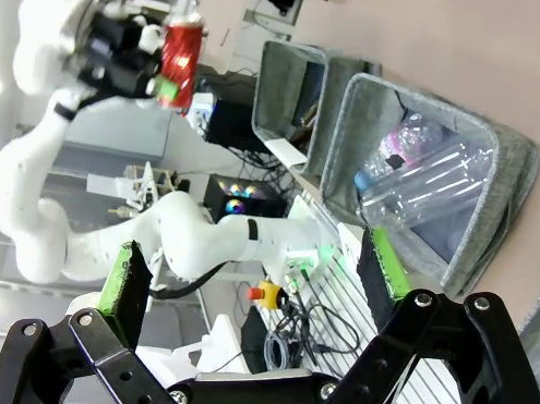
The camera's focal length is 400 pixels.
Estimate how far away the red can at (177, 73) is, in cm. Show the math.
True span ≈ 13.1 cm
Edge pixels: (173, 106), (186, 15)
Span in pixels = √((186 − 173)² + (106 − 15)²) = 92 px
Depth = focal length × true span / span in pixels = 400 × 13.1 / 92 = 57.0 cm
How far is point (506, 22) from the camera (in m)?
0.424
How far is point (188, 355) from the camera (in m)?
1.131
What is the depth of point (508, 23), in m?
0.420
